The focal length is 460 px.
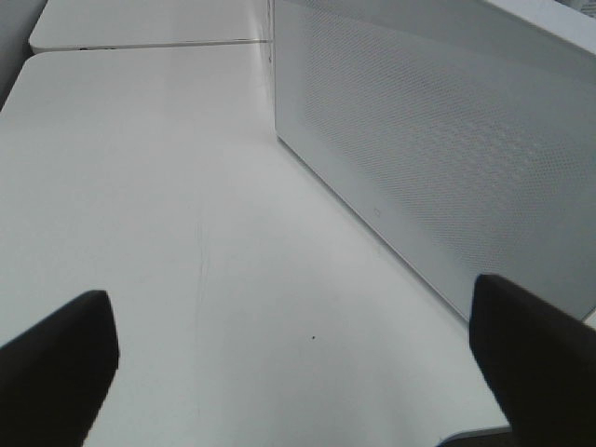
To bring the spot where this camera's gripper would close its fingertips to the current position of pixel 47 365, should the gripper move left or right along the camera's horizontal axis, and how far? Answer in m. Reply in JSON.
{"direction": "left", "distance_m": 0.048}

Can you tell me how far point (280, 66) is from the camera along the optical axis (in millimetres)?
463

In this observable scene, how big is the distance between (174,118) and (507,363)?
0.52 m

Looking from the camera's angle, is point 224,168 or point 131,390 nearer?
point 131,390

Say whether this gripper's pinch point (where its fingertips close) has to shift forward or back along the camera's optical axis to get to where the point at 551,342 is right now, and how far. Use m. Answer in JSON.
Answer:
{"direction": "back", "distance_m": 0.032}

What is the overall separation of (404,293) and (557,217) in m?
0.17

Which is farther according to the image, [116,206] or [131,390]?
[116,206]

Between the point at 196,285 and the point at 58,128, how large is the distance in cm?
29.0

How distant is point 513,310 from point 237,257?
0.35m

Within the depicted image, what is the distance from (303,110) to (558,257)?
10.63 inches

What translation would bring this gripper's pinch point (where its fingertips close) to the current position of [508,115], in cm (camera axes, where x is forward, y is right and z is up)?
(14.7, 12.3, 8.2)

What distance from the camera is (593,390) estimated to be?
77mm

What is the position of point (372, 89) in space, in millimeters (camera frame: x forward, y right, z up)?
(360, 60, 88)

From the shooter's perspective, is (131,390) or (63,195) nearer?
(131,390)

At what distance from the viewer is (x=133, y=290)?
41.0 centimetres

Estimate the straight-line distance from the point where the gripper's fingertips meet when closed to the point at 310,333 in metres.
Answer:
0.28

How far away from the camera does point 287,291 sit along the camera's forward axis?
41.1 cm

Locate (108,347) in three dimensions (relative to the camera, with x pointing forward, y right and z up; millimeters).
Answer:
(116, -47, -36)

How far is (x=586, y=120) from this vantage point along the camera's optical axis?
0.23 metres

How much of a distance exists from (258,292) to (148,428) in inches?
5.25

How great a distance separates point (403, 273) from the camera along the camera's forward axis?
0.42 meters

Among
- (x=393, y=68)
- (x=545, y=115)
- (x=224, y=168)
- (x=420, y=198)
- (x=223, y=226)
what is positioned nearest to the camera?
(x=545, y=115)

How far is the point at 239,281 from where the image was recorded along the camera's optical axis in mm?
417

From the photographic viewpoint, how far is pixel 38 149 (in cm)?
53.0

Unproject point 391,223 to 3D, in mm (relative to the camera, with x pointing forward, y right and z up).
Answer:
(421, 87, -18)

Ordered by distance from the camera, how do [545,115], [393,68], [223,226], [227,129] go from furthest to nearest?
[227,129] → [223,226] → [393,68] → [545,115]

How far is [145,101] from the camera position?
0.59 metres
